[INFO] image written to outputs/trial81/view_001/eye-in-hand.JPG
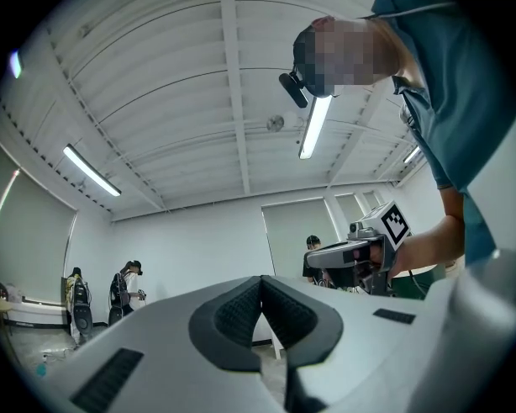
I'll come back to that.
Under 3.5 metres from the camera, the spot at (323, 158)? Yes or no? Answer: yes
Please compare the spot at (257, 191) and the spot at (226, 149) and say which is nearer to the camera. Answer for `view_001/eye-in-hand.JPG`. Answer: the spot at (226, 149)
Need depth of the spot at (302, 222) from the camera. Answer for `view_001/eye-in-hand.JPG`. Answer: 2.53 metres
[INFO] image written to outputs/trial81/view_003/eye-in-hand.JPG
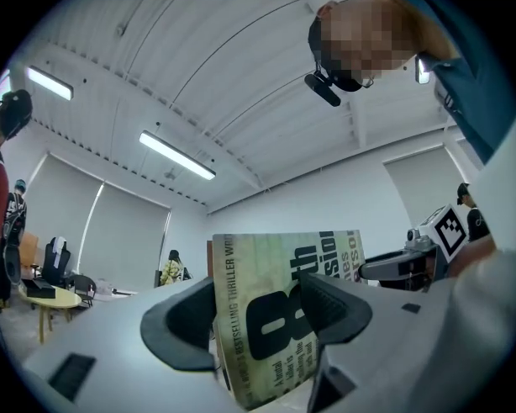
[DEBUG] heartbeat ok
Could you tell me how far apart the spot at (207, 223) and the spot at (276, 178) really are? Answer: 2.34 metres
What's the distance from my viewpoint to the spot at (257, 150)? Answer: 1.88 metres
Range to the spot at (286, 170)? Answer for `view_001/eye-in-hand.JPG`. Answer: 2.34 metres
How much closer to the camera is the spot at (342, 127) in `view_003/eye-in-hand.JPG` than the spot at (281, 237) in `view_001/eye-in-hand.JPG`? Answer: 0.96 metres
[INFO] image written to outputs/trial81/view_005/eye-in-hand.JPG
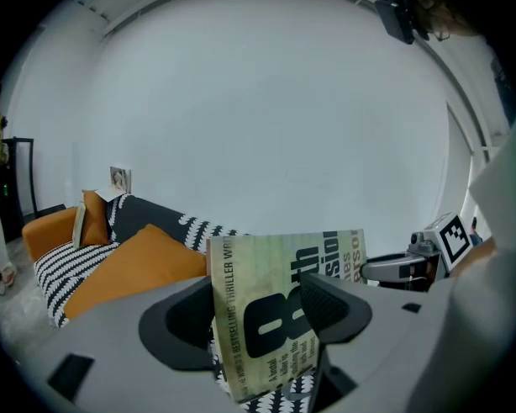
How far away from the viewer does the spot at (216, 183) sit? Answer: 0.53 metres
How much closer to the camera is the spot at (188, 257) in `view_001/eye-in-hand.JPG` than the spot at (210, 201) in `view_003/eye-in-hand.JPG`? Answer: 1.26 metres
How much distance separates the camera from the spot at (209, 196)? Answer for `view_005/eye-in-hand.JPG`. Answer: 0.55 metres
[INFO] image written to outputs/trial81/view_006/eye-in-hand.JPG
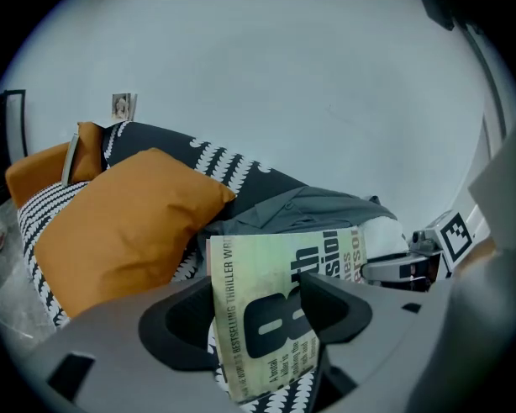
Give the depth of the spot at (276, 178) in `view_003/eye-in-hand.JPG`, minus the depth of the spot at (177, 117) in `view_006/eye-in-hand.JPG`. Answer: 1.90 metres
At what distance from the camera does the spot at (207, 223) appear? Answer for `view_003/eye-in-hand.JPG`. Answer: 3.45 metres
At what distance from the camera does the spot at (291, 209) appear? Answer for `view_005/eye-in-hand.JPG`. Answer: 0.52 metres
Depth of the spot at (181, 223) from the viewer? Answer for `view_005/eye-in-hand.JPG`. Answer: 0.52 metres
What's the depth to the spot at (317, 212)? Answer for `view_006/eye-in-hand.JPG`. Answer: 0.39 metres
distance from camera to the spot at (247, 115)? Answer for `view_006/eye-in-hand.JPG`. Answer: 0.40 metres
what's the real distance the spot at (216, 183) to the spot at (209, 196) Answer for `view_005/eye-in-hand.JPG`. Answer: 0.07 metres
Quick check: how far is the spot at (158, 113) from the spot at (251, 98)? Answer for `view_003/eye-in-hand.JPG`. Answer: 1.09 metres
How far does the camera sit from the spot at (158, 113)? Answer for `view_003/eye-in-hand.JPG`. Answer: 1.05 metres
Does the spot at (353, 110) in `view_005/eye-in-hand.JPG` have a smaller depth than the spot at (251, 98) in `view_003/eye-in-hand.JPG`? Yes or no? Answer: yes
